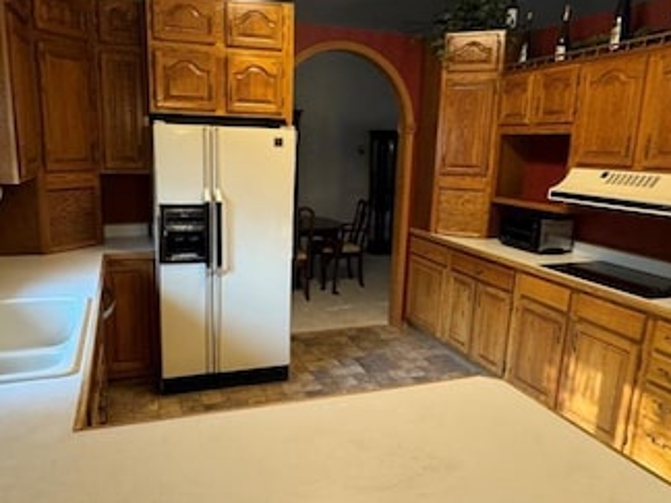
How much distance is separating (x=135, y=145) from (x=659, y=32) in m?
3.23

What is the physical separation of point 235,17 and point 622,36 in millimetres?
2248

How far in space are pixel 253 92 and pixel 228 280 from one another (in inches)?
46.9

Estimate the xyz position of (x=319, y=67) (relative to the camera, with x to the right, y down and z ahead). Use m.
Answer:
(-0.24, -2.55, 7.12)

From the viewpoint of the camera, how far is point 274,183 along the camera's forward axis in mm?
3123

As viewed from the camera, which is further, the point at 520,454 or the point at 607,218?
the point at 607,218

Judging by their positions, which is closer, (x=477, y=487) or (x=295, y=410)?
(x=477, y=487)

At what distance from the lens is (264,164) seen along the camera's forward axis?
3084 millimetres

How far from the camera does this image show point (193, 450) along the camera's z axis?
107cm

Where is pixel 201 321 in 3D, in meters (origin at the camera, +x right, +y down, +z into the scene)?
(-0.85, 0.45, 3.18)

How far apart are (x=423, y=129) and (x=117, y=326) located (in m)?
2.82

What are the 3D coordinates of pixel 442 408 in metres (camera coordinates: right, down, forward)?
(0.26, 0.40, 1.30)

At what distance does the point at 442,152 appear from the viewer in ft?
13.1

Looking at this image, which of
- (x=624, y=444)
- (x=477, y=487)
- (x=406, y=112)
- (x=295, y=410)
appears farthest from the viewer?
(x=406, y=112)

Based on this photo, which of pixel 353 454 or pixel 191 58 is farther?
pixel 191 58

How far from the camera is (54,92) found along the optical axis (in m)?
3.04

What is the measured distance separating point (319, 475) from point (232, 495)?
176 mm

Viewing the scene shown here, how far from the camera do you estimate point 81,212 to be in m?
3.32

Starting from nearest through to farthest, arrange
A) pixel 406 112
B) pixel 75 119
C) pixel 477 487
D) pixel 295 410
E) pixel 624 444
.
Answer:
1. pixel 477 487
2. pixel 295 410
3. pixel 624 444
4. pixel 75 119
5. pixel 406 112

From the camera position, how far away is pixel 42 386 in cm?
134

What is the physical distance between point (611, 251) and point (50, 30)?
3.70 meters

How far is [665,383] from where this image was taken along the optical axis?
2.38 meters

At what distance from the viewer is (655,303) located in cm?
246
